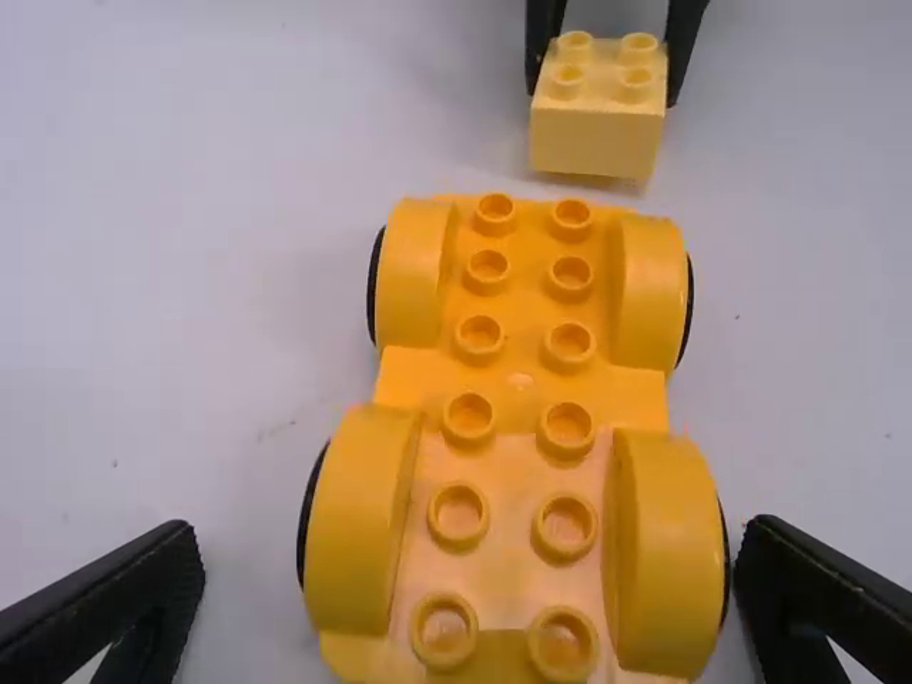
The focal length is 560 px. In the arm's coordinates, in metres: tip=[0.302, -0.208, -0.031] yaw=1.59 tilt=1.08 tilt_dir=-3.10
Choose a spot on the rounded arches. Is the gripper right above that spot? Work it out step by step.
Rounded arches: pixel (667, 549)
Spot straight below the gripper: (471, 549)
Gap right in the image ≈ 0.026 m
Gap up in the image ≈ -0.006 m
Image right, in the arm's axes = (cos(yaw), sin(yaw)) = (cos(1.59), sin(1.59)) = (-0.019, 1.000)
Image up, in the arm's axes = (-sin(yaw), cos(yaw)) = (-1.000, -0.019)
Move = gap right × image right + gap up × image up = 0.026 × (-0.019, 1.000) + (-0.006) × (-1.000, -0.019) = (0.006, 0.026) m
Goal = tip + move = (0.302, -0.208) + (0.006, 0.026) = (0.308, -0.182) m
Length of the move = √(0.006² + 0.026²) = 0.027 m
Lined up (within 0.02 m)? 0.027 ≥ 0.02, so no
